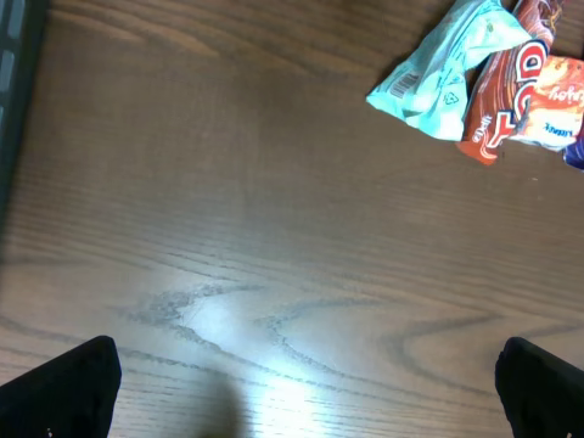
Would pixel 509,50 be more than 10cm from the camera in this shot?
Yep.
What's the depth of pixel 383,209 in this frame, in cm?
34.5cm.
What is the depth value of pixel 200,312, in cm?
34.6cm.
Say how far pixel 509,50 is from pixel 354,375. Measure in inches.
12.0in.
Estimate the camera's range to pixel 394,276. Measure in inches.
13.8in.
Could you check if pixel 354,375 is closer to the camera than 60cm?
Yep.
